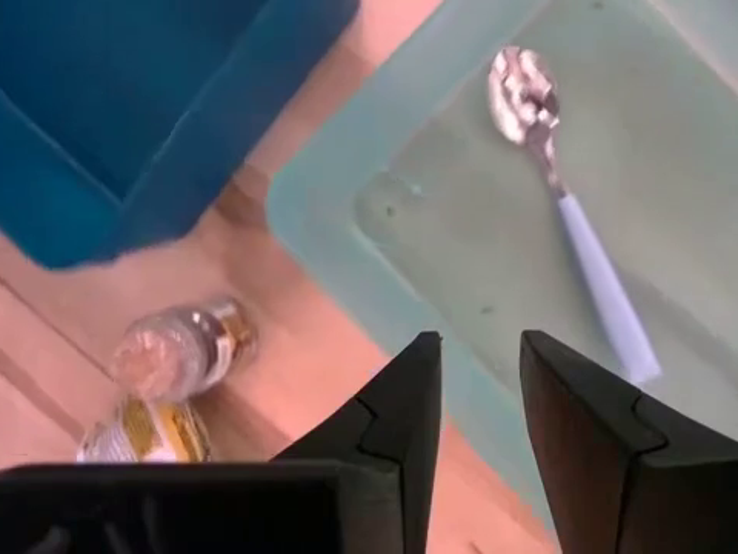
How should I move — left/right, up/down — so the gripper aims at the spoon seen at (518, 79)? That's 22 millimetres to the right and 59 millimetres up.
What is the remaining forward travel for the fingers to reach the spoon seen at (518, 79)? Approximately 142 millimetres.
